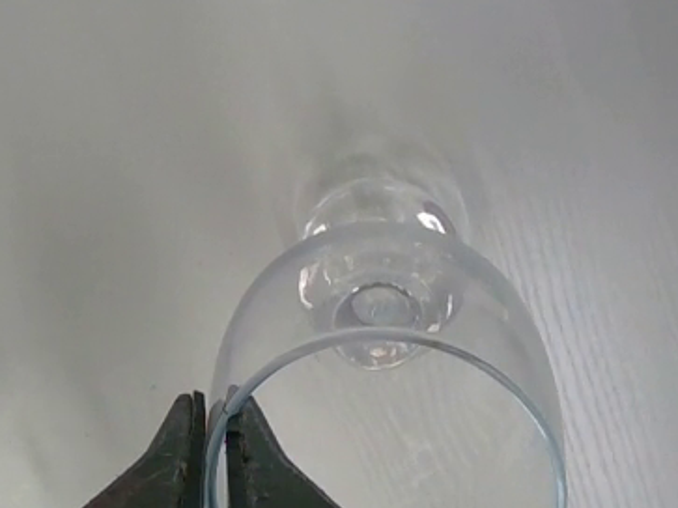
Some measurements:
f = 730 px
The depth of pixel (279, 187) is 33 centimetres.
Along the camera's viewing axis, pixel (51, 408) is 35 centimetres out.
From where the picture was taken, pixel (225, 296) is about 34 centimetres away.
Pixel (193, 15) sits 33 centimetres from the camera.
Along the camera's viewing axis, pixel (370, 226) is 33 centimetres out.
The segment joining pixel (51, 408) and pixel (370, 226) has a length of 18 centimetres.
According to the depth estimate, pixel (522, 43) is 32 centimetres from the camera.
